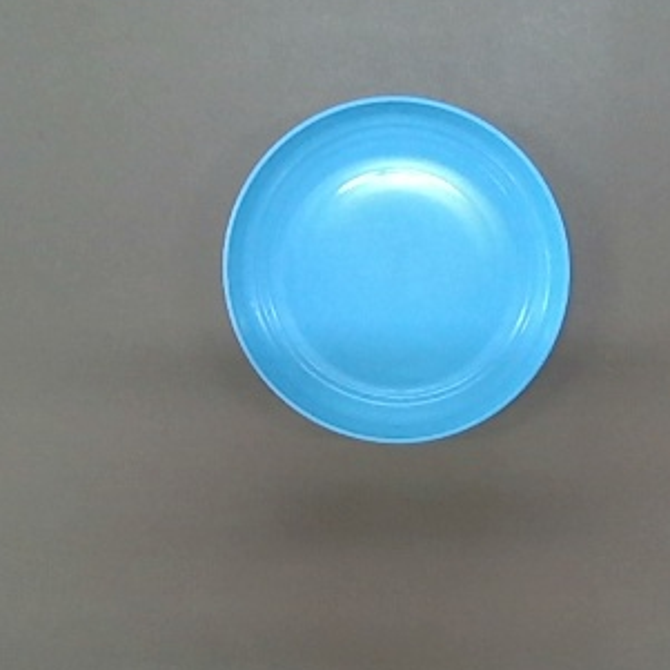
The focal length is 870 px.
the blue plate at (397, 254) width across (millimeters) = 196
